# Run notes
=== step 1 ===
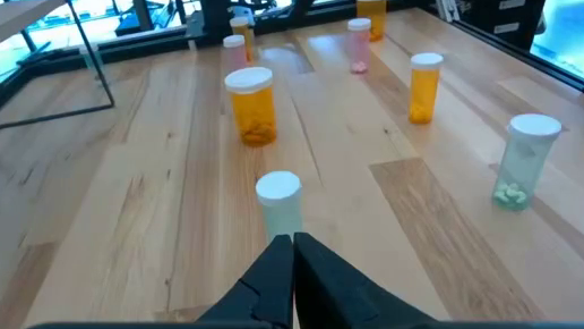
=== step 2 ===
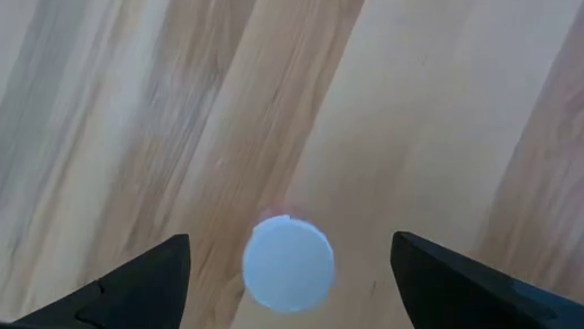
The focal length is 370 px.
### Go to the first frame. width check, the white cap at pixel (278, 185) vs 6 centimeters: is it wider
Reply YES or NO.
NO

